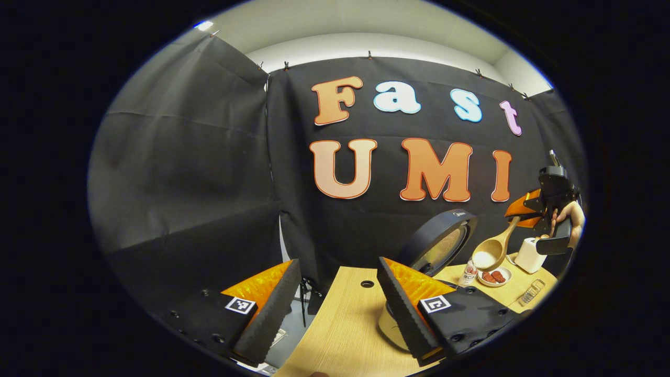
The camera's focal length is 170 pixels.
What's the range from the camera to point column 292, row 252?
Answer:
93.3 centimeters
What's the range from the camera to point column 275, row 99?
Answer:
80.3 centimeters
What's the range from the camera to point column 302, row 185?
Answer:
88.2 centimeters
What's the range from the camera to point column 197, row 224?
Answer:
40.2 centimeters
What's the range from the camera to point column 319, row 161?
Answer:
80.1 centimeters
